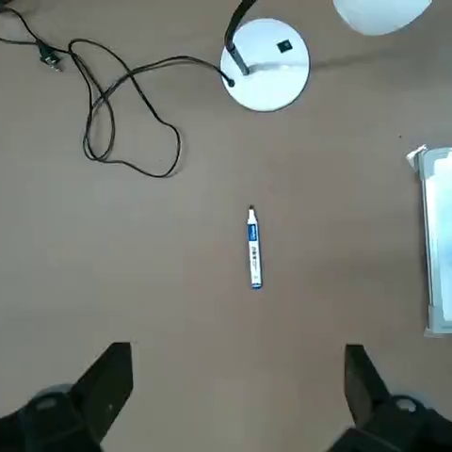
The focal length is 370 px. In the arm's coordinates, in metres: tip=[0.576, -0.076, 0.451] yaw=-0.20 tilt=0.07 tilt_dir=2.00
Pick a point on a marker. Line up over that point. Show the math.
Marker: at (254, 247)
Where the gripper would land: (270, 242)
Offset right in the image: about -0.025 m
Offset up in the image: about -0.008 m
Image right, in the arm's axes = (cos(yaw), sin(yaw)) = (cos(-0.20), sin(-0.20)) = (0.980, -0.199)
Image up, in the arm's axes = (-sin(yaw), cos(yaw)) = (0.199, 0.980)
Move = offset right * image right + offset up * image up = -0.025 * (0.980, -0.199) + (-0.008) * (0.199, 0.980) = (-0.026, -0.003) m
Target = tip + move = (0.576, -0.076) + (-0.026, -0.003) = (0.550, -0.079) m
Distance to move = sqrt((-0.026)^2 + (-0.003)^2) = 0.026 m
Lined up already (within 0.02 m)? 0.026 >= 0.02, so no
